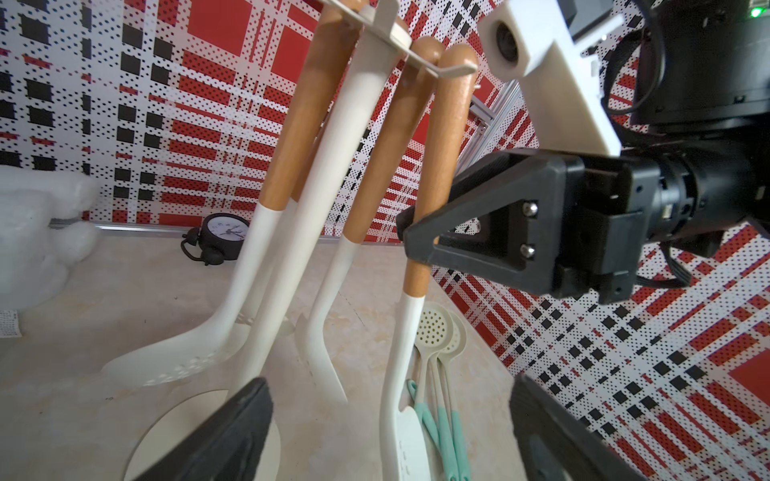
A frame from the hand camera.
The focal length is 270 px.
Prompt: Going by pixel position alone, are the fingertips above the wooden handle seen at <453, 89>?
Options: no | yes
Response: no

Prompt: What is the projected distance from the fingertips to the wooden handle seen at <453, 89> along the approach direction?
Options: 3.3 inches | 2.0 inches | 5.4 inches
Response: 3.3 inches

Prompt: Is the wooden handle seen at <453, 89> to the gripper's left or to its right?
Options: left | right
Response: right

